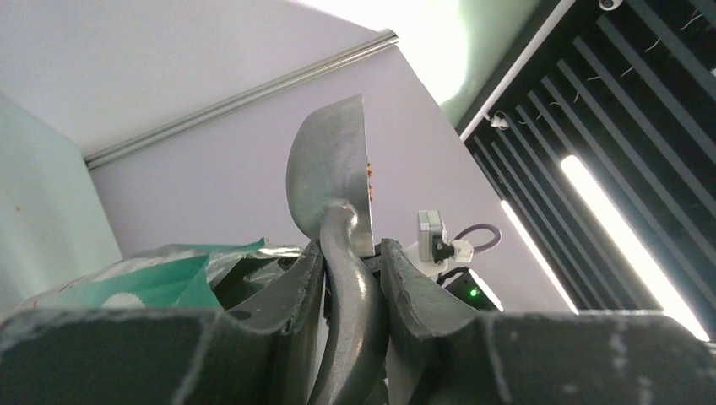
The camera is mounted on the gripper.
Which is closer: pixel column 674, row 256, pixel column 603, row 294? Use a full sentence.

Of pixel column 674, row 256 and pixel column 603, row 294, the shallower in depth is pixel column 674, row 256.

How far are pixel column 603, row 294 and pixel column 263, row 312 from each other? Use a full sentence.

The vector from pixel column 603, row 294 to pixel column 263, row 312 has a length of 2.88 metres.

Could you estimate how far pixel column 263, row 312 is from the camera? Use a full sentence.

The picture puts pixel column 263, row 312 at a depth of 0.08 metres.

